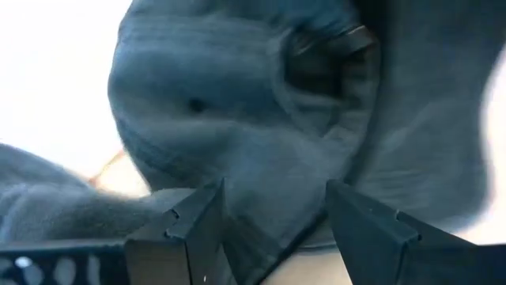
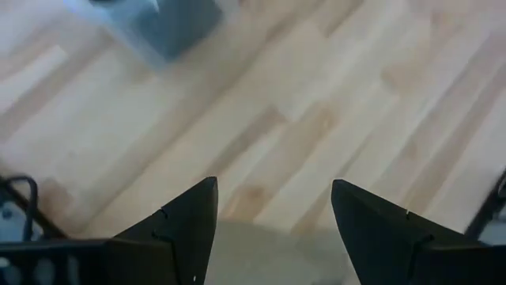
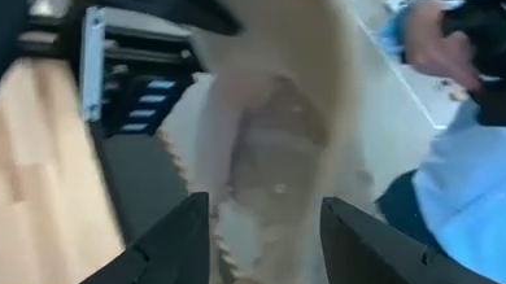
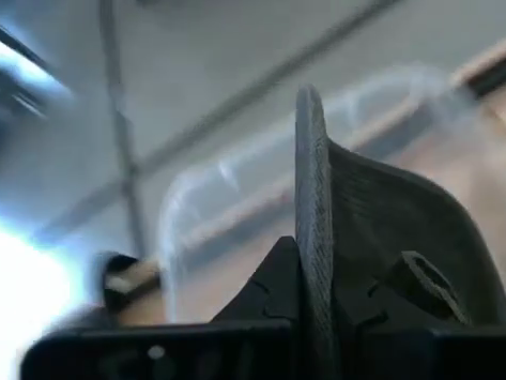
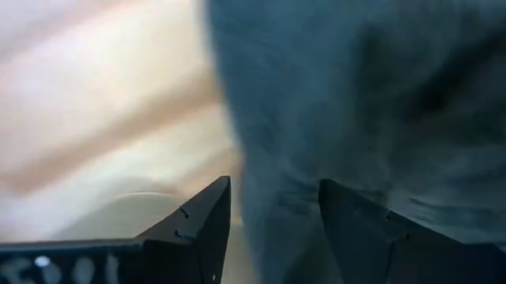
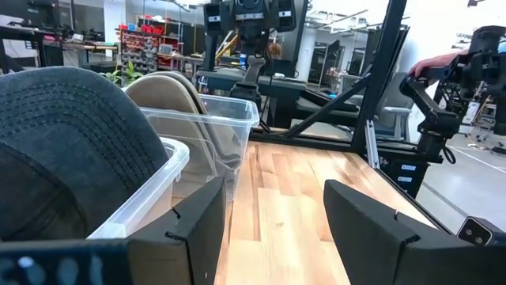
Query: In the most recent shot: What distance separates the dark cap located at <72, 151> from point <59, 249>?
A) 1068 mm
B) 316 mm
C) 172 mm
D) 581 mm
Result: C) 172 mm
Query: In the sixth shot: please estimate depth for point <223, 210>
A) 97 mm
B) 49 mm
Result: A) 97 mm
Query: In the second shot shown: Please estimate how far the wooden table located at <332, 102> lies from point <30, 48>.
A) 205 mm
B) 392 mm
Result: B) 392 mm
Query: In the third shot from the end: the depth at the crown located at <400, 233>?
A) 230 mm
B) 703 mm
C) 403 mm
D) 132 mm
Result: D) 132 mm
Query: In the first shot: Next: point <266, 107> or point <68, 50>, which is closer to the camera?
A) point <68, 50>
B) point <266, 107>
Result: B) point <266, 107>
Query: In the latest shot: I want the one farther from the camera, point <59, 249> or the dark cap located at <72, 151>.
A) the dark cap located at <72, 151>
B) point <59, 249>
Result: A) the dark cap located at <72, 151>
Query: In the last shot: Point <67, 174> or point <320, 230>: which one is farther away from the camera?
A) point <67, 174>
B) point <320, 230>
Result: B) point <320, 230>
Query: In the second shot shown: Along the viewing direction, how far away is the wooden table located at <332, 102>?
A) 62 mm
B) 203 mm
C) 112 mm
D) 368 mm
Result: D) 368 mm
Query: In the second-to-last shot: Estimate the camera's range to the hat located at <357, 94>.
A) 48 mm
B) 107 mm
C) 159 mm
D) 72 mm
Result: C) 159 mm
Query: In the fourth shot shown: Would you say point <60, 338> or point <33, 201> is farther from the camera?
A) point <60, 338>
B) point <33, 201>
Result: B) point <33, 201>
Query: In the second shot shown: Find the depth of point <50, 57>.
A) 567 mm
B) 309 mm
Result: B) 309 mm
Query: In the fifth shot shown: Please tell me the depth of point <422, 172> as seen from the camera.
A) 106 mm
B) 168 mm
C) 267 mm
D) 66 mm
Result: B) 168 mm
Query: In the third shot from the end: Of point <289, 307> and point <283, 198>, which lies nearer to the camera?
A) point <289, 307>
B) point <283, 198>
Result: A) point <289, 307>
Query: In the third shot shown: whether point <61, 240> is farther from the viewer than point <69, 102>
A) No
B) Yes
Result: A) No
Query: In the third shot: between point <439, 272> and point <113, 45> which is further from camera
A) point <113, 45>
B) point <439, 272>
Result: A) point <113, 45>
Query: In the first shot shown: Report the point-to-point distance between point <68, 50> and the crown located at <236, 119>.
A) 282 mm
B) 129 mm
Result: B) 129 mm
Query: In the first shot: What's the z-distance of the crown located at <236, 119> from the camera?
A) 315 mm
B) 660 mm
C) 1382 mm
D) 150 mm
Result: D) 150 mm
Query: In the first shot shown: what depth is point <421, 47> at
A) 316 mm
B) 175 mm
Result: B) 175 mm
